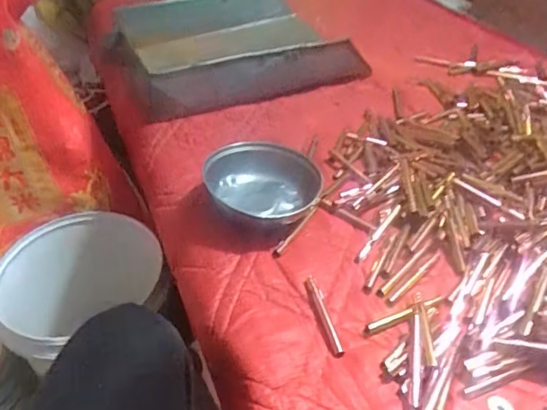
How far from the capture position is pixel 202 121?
2.673 ft

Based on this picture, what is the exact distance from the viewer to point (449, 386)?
1.488 feet

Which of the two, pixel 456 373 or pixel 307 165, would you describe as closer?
pixel 456 373

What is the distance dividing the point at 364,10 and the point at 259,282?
0.707m

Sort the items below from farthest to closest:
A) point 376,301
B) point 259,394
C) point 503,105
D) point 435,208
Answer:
point 503,105
point 435,208
point 376,301
point 259,394

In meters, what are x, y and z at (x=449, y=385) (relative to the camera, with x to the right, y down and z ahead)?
(0.154, 0.159, 0.454)

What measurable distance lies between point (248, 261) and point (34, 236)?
1.612 feet

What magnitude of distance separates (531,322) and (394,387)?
13.8 centimetres

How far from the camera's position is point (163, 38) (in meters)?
1.065

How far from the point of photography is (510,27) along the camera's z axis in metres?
1.067

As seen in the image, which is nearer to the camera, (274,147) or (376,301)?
(376,301)

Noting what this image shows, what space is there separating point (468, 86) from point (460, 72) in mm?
73

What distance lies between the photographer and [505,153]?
689 mm

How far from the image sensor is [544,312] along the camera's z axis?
1.561 feet

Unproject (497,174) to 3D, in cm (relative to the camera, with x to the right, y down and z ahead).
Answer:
(28.0, -3.8, 64.9)

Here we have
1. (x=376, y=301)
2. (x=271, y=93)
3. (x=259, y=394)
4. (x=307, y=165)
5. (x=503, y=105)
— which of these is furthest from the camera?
(x=271, y=93)

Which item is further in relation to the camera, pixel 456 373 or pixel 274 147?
pixel 274 147

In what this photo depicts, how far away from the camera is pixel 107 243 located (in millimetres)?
913

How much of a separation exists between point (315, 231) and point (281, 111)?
30.5 cm

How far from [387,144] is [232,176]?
0.753ft

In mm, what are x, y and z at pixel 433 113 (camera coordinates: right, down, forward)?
(247, -142, 797)

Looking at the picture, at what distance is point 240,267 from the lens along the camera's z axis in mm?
561

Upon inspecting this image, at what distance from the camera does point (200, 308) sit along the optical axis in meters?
0.552
